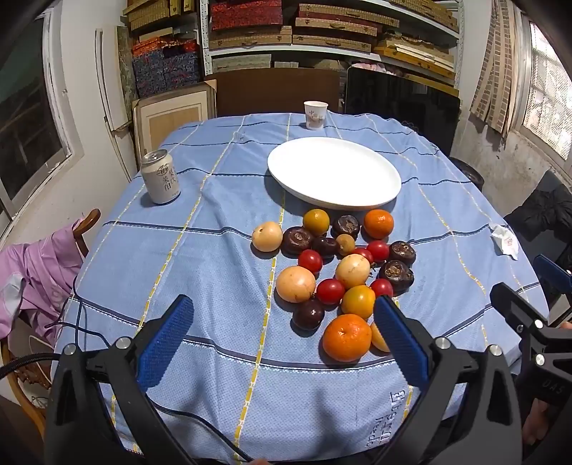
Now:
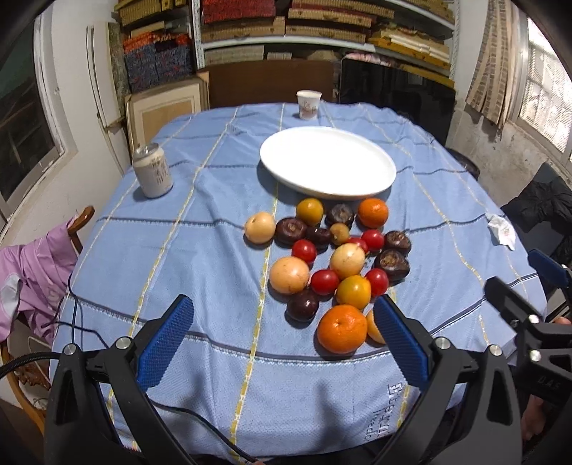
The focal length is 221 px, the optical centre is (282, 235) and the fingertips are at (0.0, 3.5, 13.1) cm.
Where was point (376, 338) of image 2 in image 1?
[381, 347]
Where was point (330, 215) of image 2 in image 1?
[336, 225]
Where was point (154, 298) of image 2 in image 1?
[160, 304]
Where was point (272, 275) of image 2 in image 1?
[279, 284]
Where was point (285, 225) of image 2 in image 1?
[292, 234]
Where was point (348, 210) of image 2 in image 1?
[353, 221]
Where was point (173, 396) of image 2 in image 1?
[177, 399]
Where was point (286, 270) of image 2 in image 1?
[292, 279]
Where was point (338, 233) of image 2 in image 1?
[344, 243]
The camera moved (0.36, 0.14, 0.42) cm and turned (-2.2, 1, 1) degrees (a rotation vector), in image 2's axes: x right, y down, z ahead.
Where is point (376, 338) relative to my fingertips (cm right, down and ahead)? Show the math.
Match in image 1: (381, 347)
Lens distortion: too large to triangulate
Depth by eye ≈ 18.9 cm
Right of the camera ≈ 9.4 cm
Down from the camera ≈ 10.3 cm
From the fingertips = (right, down, depth) - fingertips = (9.4, 10.3, 18.9) - (0.0, 3.5, 13.1) = (9.4, 6.8, 5.8) cm
Is that point where the fingertips would close? no
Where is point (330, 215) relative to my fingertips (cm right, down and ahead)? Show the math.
Match in image 1: (336, 225)
Lens distortion: small
With the camera's turn undone = (336, 225) rotated by (2.2, -1, -1) degrees = (332, 216)
Disparity in x = 332 - 330 = 2 px, too small to triangulate
Depth by eye ≈ 30.1 cm
Right of the camera = (x - centre x) × depth / focal length = (330 - 282) × 30.1 / 221 = 6.5 cm
Down from the camera = (y - centre y) × depth / focal length = (215 - 235) × 30.1 / 221 = -2.7 cm
From the fingertips = (right, down, depth) - fingertips = (6.5, -2.7, 30.1) - (0.0, 3.5, 13.1) = (6.5, -6.2, 17.0) cm
Is that point where the fingertips would close? no
